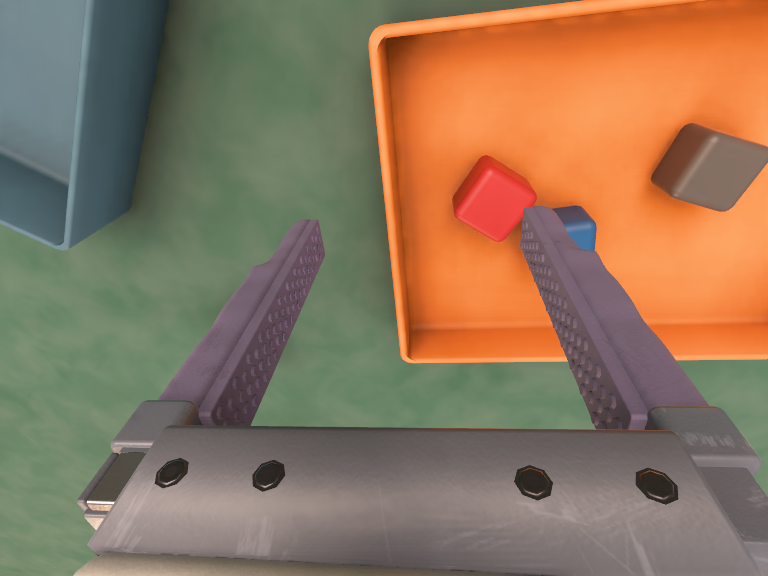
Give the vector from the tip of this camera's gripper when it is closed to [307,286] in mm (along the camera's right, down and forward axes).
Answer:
(-42, 22, -17)

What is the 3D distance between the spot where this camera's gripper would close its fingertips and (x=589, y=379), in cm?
9.1

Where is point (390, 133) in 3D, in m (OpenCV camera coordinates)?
(0.003, -0.082, 0.216)

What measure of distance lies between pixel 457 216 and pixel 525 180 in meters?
0.044

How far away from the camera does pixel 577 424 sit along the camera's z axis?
358 mm

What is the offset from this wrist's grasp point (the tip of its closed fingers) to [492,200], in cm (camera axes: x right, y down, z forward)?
(4.4, -2.4, 5.3)

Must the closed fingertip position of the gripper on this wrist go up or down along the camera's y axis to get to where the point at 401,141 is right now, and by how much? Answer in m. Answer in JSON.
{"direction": "up", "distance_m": 0.062}

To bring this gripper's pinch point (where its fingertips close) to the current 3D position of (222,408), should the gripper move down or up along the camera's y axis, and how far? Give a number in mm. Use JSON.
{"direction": "down", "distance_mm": 49}

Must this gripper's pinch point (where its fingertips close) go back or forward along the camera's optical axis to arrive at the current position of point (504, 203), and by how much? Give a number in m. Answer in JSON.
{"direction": "forward", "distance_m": 0.053}

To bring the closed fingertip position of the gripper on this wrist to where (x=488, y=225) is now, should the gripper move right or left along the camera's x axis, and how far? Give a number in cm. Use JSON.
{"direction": "right", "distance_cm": 4.4}

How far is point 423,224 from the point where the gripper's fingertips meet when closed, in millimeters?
99

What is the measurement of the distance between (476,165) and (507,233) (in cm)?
4.2

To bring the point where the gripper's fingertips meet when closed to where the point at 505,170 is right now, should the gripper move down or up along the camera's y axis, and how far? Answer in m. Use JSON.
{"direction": "up", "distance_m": 0.041}

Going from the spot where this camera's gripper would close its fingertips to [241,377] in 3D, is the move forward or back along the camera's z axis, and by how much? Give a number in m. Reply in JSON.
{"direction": "back", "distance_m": 0.069}

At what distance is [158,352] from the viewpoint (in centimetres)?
35.6

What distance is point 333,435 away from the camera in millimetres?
63

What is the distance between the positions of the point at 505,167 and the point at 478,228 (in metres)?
0.037

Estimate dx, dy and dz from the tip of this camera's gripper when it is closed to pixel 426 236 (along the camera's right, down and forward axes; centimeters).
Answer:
(1.4, -1.1, 10.1)

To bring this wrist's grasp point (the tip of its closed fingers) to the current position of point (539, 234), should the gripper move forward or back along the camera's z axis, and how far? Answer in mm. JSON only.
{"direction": "back", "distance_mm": 30}

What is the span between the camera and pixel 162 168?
263 mm
